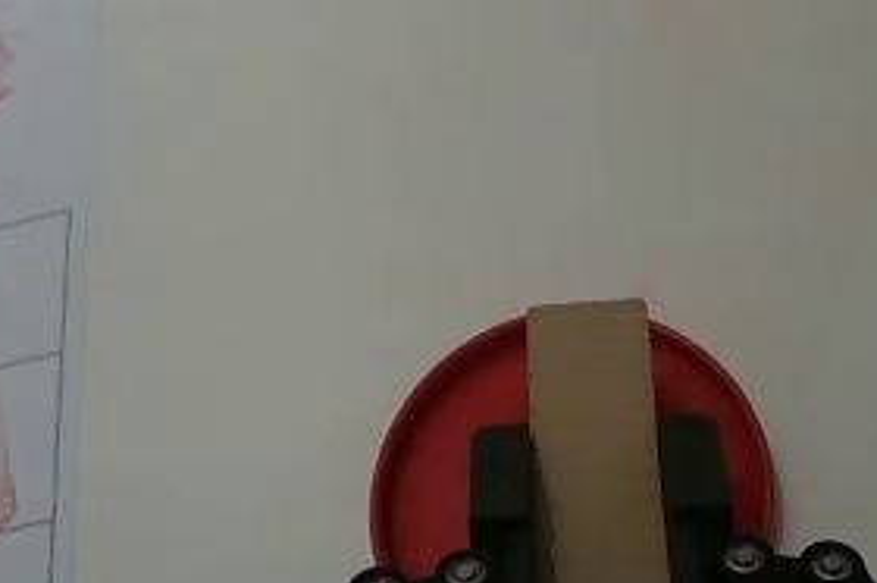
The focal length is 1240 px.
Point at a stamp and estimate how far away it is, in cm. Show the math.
Position in the image: (596, 446)
Edges: (540, 483), (659, 476)
Size in the image = √((659 - 540)² + (483 - 476)²) = 119 px
Real size ≈ 1.6 cm
Distance = focal length × real size / size in the image = 1240 × 1.6 / 119 = 16.7 cm
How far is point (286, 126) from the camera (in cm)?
26.0
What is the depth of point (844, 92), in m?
0.250
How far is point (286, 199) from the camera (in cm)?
25.3
